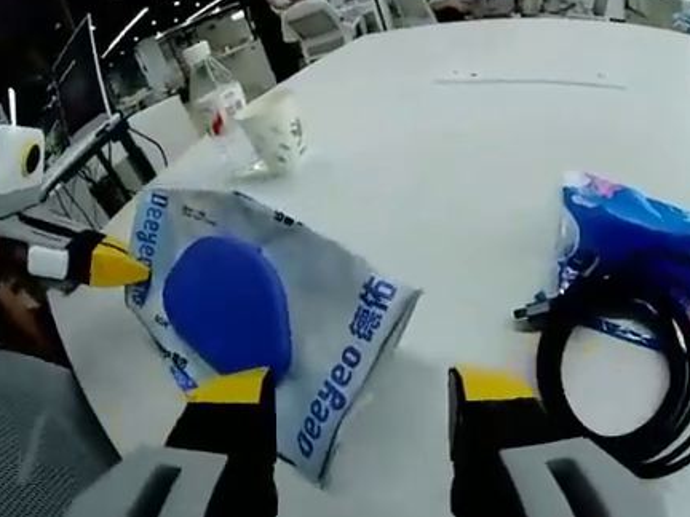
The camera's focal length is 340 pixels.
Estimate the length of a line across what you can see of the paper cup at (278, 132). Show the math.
Actual span ≈ 5.9 cm
Edges: (254, 148), (300, 119)
Span in the image = √((300 - 254)² + (148 - 119)²) = 54 px
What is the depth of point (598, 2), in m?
1.53
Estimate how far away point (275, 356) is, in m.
0.15
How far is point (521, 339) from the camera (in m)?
0.15
